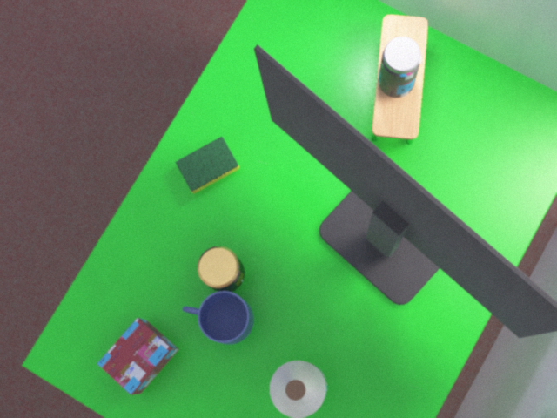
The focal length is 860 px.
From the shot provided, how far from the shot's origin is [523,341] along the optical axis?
194.6cm

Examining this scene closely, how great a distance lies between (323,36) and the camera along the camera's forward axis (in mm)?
1698

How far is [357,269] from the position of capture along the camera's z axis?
1599 mm

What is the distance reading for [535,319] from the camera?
4.001ft

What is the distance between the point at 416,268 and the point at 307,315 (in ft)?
0.72

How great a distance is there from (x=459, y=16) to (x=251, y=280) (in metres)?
0.62

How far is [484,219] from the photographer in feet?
5.28

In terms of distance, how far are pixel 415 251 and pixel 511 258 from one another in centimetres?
17.7

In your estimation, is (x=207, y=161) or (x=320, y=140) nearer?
(x=320, y=140)

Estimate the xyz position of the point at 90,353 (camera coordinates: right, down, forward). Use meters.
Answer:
(-0.352, 0.269, 1.610)

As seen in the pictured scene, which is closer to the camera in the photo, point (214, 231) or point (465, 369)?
point (214, 231)

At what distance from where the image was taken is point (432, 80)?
1.67 metres

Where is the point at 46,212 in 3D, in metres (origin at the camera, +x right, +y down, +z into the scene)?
(-0.668, 0.009, 2.480)

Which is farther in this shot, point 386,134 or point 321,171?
point 321,171

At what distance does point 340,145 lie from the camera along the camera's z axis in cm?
126.3

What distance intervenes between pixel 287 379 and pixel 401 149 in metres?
0.55

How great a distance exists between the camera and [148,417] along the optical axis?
1.58 meters
